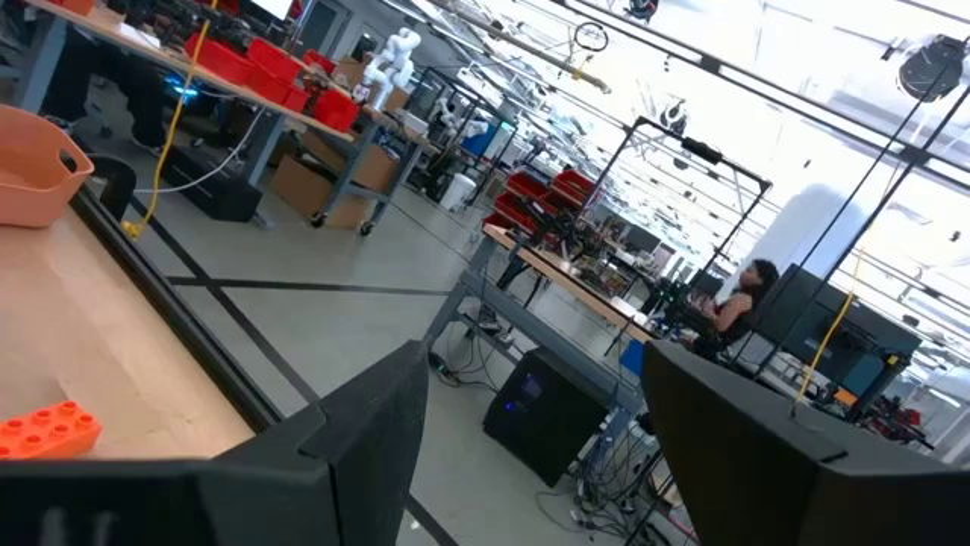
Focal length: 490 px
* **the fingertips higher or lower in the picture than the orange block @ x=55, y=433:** higher
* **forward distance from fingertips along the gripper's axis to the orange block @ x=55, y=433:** 15 centimetres
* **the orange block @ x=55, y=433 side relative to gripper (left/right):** left
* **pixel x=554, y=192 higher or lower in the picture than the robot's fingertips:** higher
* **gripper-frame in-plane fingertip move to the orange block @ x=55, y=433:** left 28 centimetres; down 14 centimetres
